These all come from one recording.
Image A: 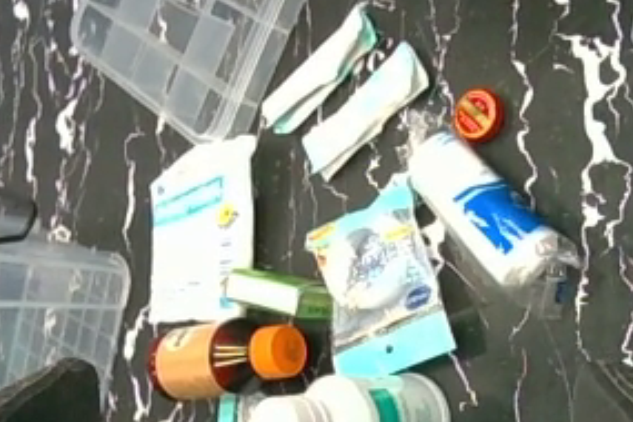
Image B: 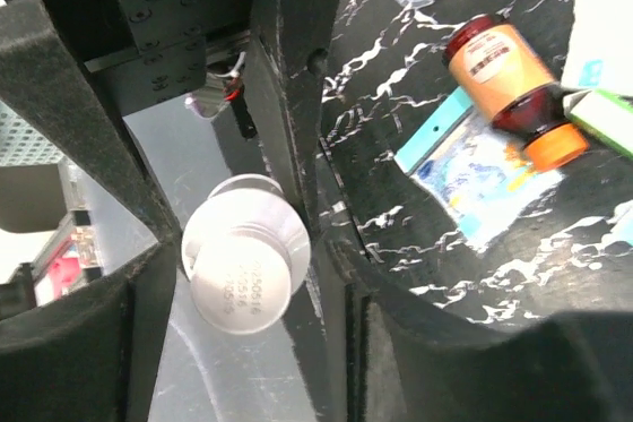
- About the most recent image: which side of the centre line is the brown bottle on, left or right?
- Right
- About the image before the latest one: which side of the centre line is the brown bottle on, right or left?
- Left
